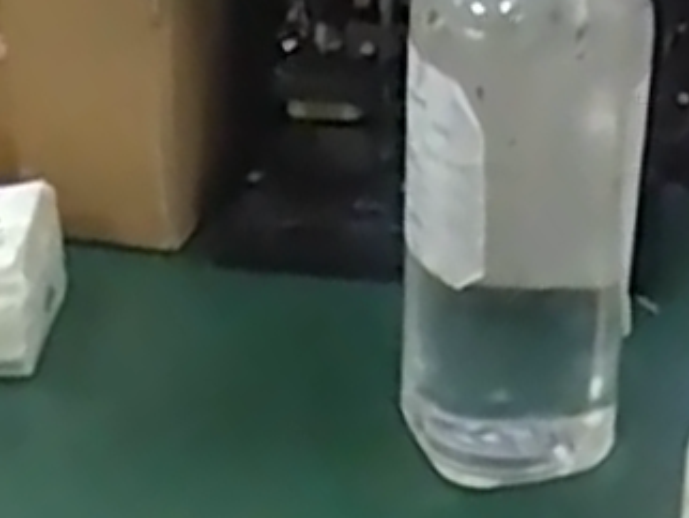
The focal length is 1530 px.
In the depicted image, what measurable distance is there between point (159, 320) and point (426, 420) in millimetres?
156

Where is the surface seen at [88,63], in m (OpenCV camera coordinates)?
(-0.116, -0.089, 0.697)

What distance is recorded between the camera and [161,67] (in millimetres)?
686

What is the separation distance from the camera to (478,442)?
0.593 meters

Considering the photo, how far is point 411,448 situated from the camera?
588 mm

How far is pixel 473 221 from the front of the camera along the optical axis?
0.511m

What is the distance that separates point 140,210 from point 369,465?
0.201 m

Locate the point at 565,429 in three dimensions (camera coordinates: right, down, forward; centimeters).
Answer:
(8.4, 6.5, 58.5)

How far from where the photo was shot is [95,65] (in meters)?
0.695

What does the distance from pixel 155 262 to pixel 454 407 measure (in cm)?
19.1

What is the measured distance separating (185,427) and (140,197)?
142 millimetres

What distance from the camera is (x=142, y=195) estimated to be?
71.6cm

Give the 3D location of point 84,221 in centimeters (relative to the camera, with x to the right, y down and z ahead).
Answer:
(-12.4, -1.8, 73.0)

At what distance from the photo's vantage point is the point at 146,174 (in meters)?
0.709

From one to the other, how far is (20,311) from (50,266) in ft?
0.140

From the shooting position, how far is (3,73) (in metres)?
0.717

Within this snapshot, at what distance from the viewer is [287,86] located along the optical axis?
703 millimetres

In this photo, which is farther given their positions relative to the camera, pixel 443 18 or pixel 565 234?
pixel 565 234

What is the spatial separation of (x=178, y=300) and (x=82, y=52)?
4.78 inches
